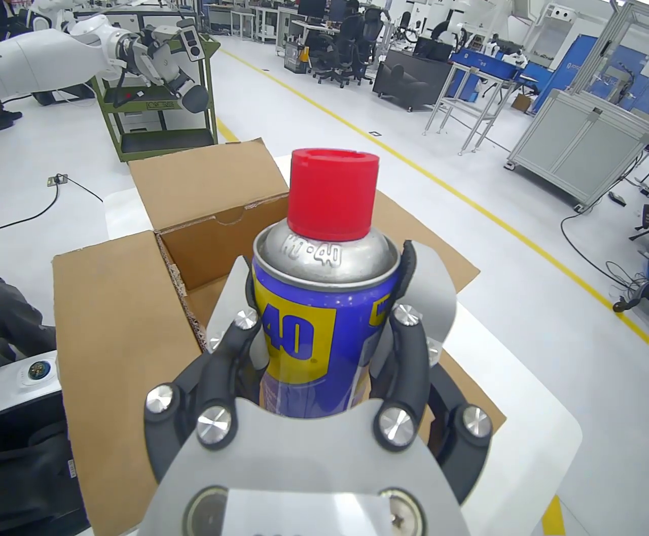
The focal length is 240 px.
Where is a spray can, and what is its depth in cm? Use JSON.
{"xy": [325, 276], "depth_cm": 8.5}
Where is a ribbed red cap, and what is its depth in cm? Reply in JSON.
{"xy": [332, 183], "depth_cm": 8.2}
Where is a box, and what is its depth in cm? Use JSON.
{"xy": [134, 302], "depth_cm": 25.3}
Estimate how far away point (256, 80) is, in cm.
357.9
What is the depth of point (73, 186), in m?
1.51
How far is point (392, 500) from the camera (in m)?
0.04
